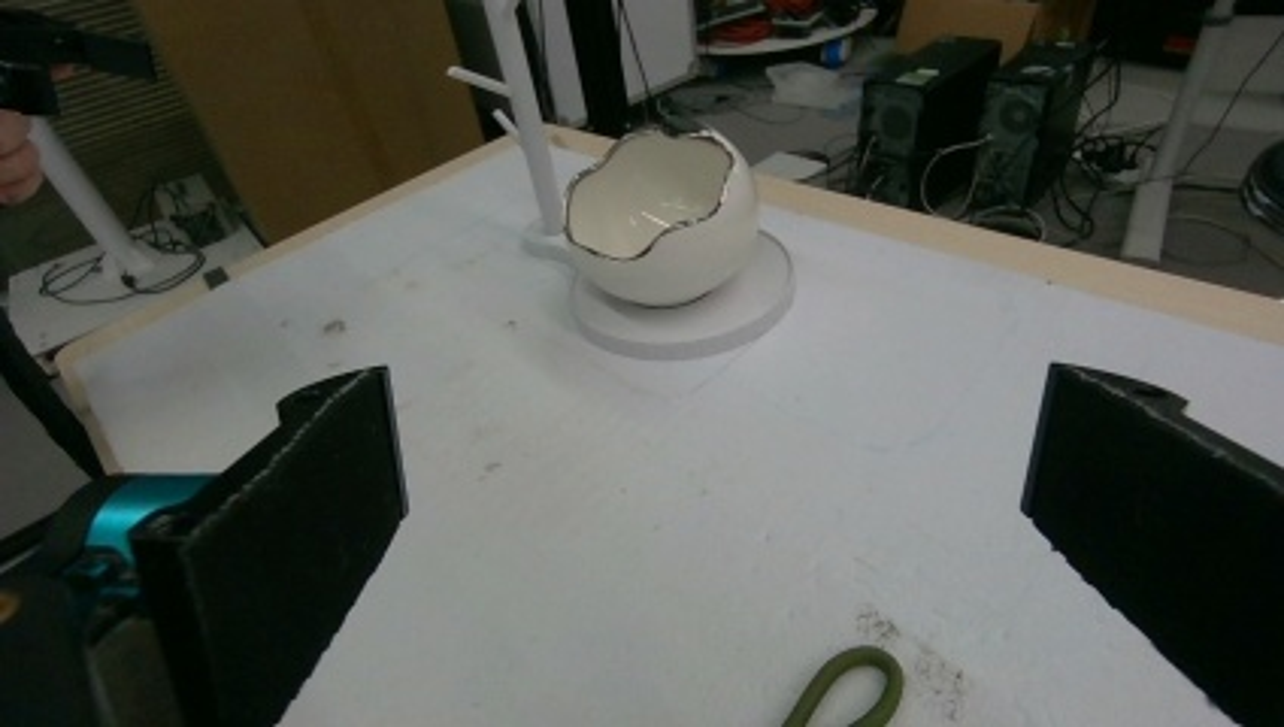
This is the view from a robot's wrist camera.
the bowl width (m): 0.129
